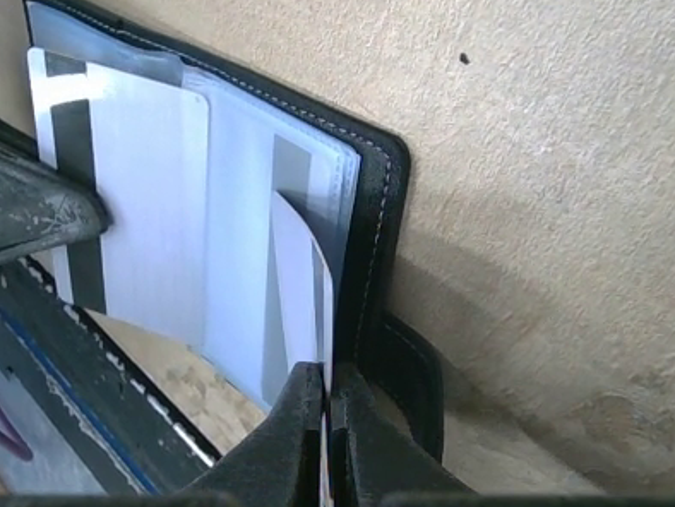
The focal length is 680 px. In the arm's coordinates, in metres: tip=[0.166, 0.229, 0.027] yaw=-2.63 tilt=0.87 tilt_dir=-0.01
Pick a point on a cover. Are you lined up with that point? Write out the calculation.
Cover: at (377, 225)
Spot straight below the gripper: (377, 345)
Error right in the picture ~ 0.001 m
Error up in the picture ~ 0.032 m
Picture right, in the arm's axes = (cos(yaw), sin(yaw)) = (cos(-2.63), sin(-2.63)) = (-0.872, -0.490)
Picture up, in the arm's axes = (-sin(yaw), cos(yaw)) = (0.490, -0.872)
Move = error right * picture right + error up * picture up = 0.001 * (-0.872, -0.490) + 0.032 * (0.490, -0.872) = (0.015, -0.028) m
New position = tip + move = (0.166, 0.229) + (0.015, -0.028) = (0.181, 0.201) m
Length of the move = sqrt(0.015**2 + (-0.028)**2) = 0.032 m
Lined up (within 0.02 m)? 0.032 >= 0.02, so no
